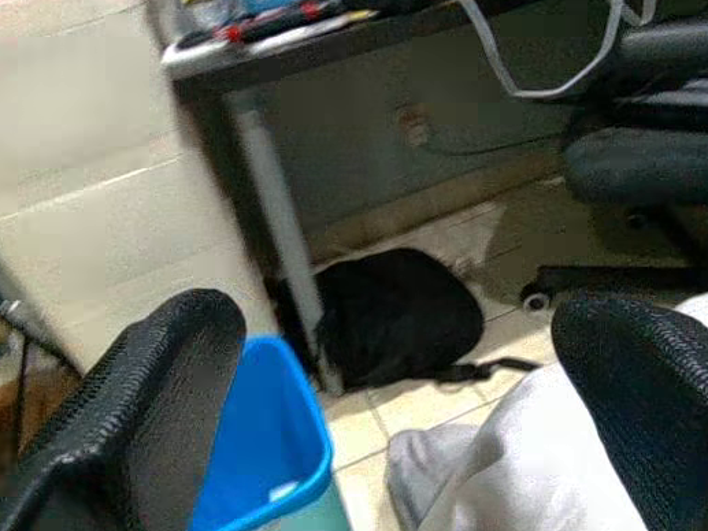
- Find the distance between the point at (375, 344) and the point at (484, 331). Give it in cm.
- Around 21.1 centimeters, point to point.
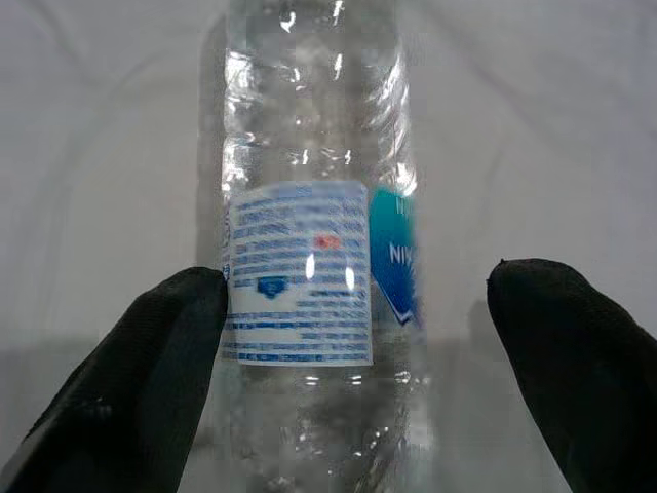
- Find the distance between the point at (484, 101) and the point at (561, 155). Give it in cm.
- Around 3.2 centimeters, point to point.
